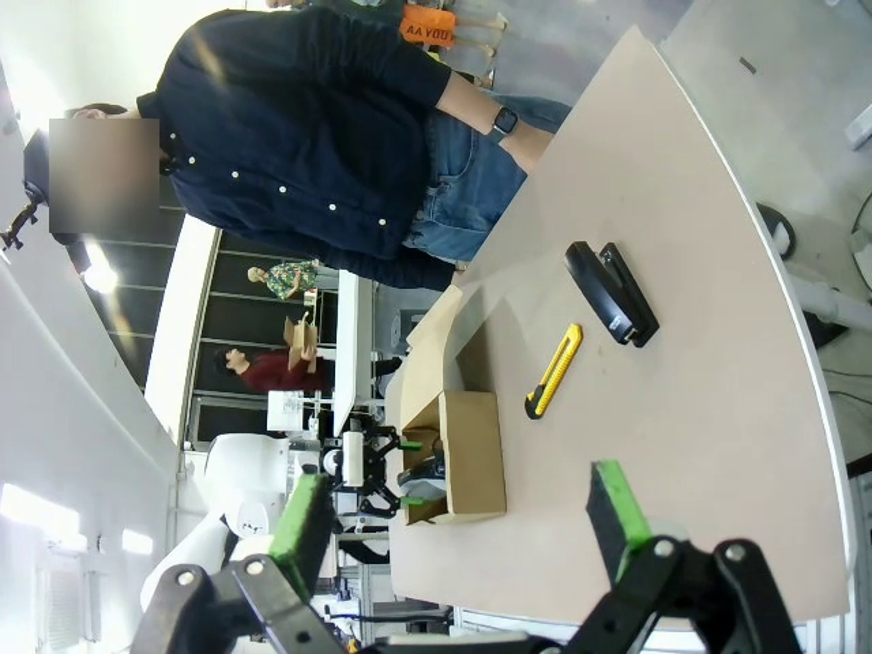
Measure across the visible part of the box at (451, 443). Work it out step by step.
Actual size ≈ 18.8 cm
Opposite edges: (448, 391), (456, 521)
Size in the image = √((456 - 448)² + (521 - 391)²) = 130 px
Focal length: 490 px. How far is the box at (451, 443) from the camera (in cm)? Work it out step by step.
Depth = focal length × actual size / size in the image = 490 × 18.8 / 130 = 70.9 cm
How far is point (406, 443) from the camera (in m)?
0.88
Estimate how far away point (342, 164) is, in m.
0.76
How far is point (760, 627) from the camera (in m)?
0.06
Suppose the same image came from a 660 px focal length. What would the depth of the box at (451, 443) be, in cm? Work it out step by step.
Depth = focal length × actual size / size in the image = 660 × 18.8 / 130 = 95.4 cm
